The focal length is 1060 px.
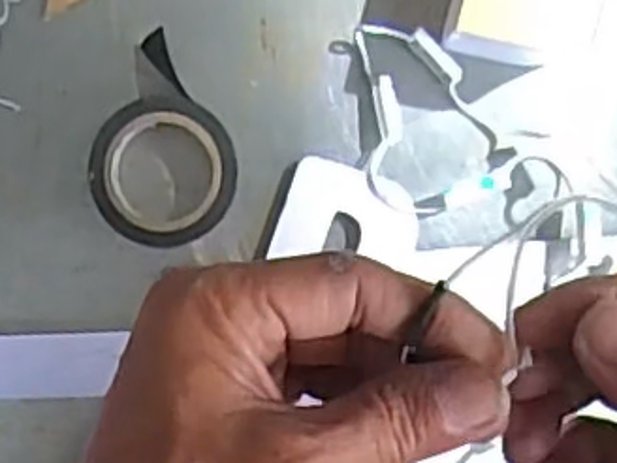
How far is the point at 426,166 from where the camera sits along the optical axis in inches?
17.84

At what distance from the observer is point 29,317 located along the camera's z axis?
0.448 m

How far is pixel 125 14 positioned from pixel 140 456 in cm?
24.7

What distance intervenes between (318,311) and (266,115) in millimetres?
188

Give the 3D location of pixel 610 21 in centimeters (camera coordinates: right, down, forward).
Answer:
(11.6, -8.1, 45.1)

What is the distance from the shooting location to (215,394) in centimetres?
26.0

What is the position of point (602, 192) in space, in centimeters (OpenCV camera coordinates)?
(11.6, -1.4, 45.4)

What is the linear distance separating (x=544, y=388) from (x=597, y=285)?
0.109 ft

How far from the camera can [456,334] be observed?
0.282 meters

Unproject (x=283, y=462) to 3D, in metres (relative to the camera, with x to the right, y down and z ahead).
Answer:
(-0.006, 0.055, 0.252)

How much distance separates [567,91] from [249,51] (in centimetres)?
12.9

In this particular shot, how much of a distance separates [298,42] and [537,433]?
0.213 meters

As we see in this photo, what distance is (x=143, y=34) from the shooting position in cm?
45.0

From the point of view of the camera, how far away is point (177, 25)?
1.476 ft

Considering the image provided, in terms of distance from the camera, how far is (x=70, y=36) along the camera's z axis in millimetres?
448

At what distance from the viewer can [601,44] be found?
1.493ft

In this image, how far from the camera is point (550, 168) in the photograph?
0.456 m
